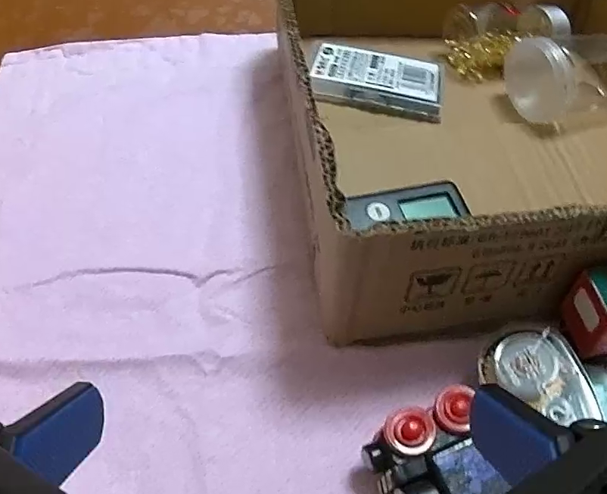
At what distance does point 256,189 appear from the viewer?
0.304 metres

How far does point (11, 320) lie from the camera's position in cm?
24.4

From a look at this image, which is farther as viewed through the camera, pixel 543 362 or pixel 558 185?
pixel 558 185

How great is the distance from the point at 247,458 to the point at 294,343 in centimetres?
5.6

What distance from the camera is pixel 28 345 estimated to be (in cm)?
23.6

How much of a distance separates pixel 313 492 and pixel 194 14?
38.1 centimetres

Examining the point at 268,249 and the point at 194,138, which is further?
the point at 194,138

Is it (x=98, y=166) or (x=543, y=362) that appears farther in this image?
(x=98, y=166)

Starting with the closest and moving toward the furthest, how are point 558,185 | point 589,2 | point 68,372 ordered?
point 68,372, point 558,185, point 589,2

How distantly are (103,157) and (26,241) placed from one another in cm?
7.1

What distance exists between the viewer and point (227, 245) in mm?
279

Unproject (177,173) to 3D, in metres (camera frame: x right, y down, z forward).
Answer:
(-0.070, -0.041, 0.309)

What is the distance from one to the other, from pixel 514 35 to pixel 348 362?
26.0 centimetres

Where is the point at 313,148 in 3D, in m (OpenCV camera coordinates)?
(0.004, -0.039, 0.224)

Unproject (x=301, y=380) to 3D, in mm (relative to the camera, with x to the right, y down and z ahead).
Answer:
(-1, 56, 234)

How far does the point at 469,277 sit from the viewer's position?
0.706 feet

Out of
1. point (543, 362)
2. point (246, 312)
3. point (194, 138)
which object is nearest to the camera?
point (543, 362)

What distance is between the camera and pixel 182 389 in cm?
22.8

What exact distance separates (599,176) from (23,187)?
0.341 meters

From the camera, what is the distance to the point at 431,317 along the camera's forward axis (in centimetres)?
23.5

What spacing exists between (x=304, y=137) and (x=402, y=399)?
125 mm

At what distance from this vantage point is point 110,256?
10.66 inches

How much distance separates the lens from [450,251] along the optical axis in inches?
7.86
